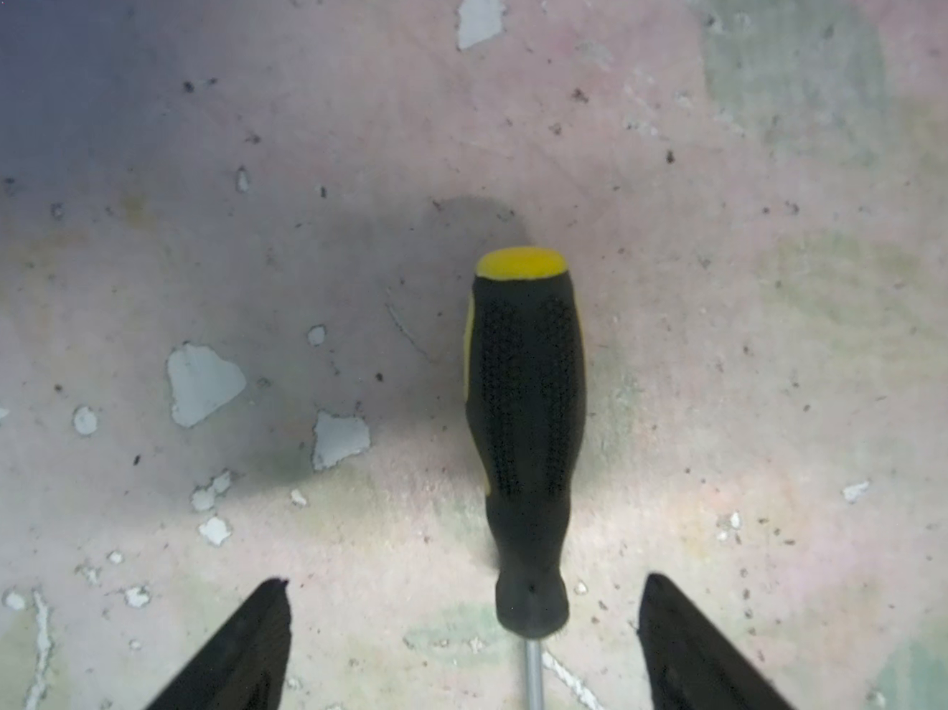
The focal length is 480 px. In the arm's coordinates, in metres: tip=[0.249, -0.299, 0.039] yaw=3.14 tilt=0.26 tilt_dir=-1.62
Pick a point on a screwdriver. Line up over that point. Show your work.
Screwdriver: at (524, 346)
Going straight down, the gripper lands at: (469, 484)
Offset right in the picture ~ 0.011 m
Offset up in the picture ~ 0.040 m
Picture right, in the arm's axes = (cos(yaw), sin(yaw)) = (cos(3.14), sin(3.14)) = (-1.000, 0.002)
Picture up, in the arm's axes = (-sin(yaw), cos(yaw)) = (-0.002, -1.000)
Move = offset right * picture right + offset up * picture up = 0.011 * (-1.000, 0.002) + 0.040 * (-0.002, -1.000) = (-0.011, -0.040) m
Target = tip + move = (0.249, -0.299) + (-0.011, -0.040) = (0.238, -0.339) m
Distance to move = sqrt((-0.011)**2 + (-0.040)**2) = 0.041 m
Lined up to begin with (within 0.02 m)? 0.041 >= 0.02, so no
